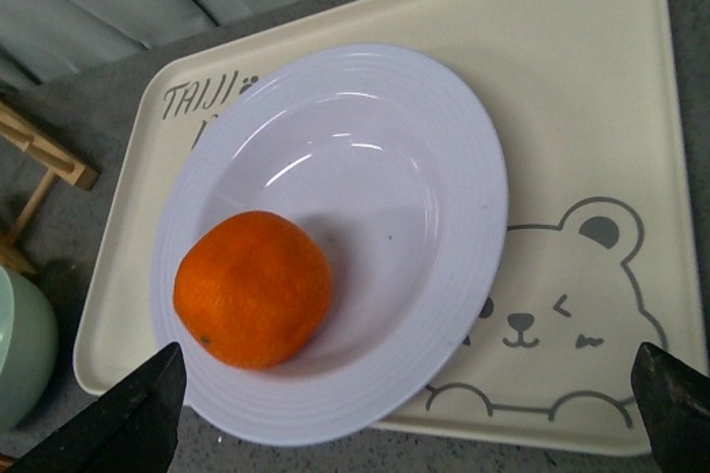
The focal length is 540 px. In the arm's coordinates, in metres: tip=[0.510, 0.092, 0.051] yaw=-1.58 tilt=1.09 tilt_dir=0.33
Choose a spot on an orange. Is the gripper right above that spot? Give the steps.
Orange: at (252, 282)
Where the gripper would land: (569, 439)
Error right in the picture ~ -0.113 m
Error up in the picture ~ 0.065 m
Picture right, in the arm's axes = (cos(yaw), sin(yaw)) = (cos(-1.58), sin(-1.58)) = (-0.009, -1.000)
Picture up, in the arm's axes = (-sin(yaw), cos(yaw)) = (1.000, -0.009)
Move = error right * picture right + error up * picture up = -0.113 * (-0.009, -1.000) + 0.065 * (1.000, -0.009) = (0.066, 0.112) m
Target = tip + move = (0.510, 0.092) + (0.066, 0.112) = (0.576, 0.204) m
Length of the move = sqrt(0.066**2 + 0.112**2) = 0.130 m
Lined up (within 0.02 m)? 0.130 >= 0.02, so no
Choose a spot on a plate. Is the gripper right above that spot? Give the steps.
Plate: at (365, 143)
Where the gripper would land: (569, 439)
Error right in the picture ~ -0.091 m
Error up in the picture ~ 0.173 m
Picture right, in the arm's axes = (cos(yaw), sin(yaw)) = (cos(-1.58), sin(-1.58)) = (-0.009, -1.000)
Picture up, in the arm's axes = (-sin(yaw), cos(yaw)) = (1.000, -0.009)
Move = error right * picture right + error up * picture up = -0.091 * (-0.009, -1.000) + 0.173 * (1.000, -0.009) = (0.174, 0.089) m
Target = tip + move = (0.510, 0.092) + (0.174, 0.089) = (0.684, 0.181) m
Length of the move = sqrt(0.174**2 + 0.089**2) = 0.195 m
Lined up (within 0.02 m)? 0.195 >= 0.02, so no
